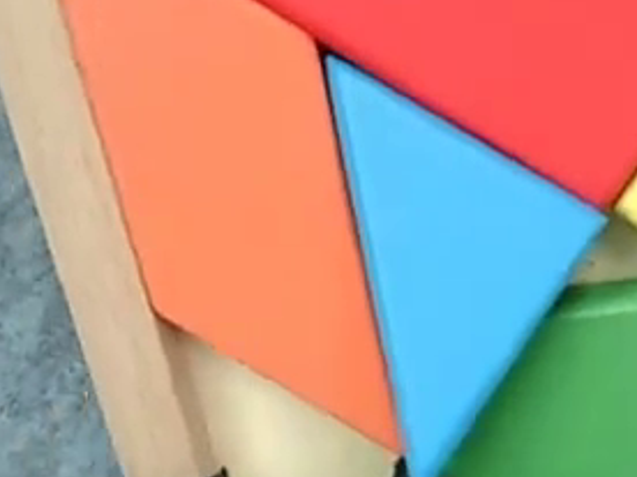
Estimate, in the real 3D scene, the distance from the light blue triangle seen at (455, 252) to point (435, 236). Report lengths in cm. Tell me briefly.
The light blue triangle seen at (455, 252) and point (435, 236) sit about 0.3 centimeters from each other.

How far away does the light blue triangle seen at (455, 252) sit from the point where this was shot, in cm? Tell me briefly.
In camera coordinates, the light blue triangle seen at (455, 252) has a depth of 11.1 centimeters.

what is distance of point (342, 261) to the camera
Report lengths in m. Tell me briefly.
The depth of point (342, 261) is 0.116 meters.

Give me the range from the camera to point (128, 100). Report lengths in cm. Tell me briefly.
The depth of point (128, 100) is 11.6 centimeters.

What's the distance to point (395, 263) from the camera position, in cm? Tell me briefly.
From where the picture was taken, point (395, 263) is about 11.1 centimeters away.

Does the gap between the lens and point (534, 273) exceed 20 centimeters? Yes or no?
No.

